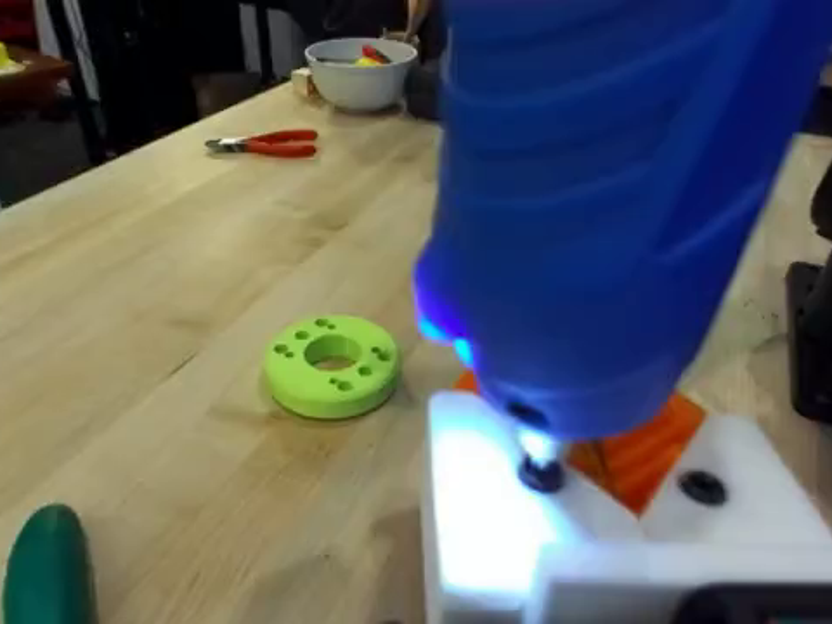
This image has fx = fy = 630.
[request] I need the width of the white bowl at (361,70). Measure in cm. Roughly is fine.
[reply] 12 cm.
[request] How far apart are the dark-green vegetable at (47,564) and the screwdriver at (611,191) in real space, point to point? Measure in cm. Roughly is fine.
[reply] 30 cm.
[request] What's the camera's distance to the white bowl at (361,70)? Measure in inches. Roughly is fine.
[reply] 32 in.
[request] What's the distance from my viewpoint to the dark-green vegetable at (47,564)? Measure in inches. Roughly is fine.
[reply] 11 in.
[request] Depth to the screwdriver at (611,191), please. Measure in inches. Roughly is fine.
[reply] 4 in.
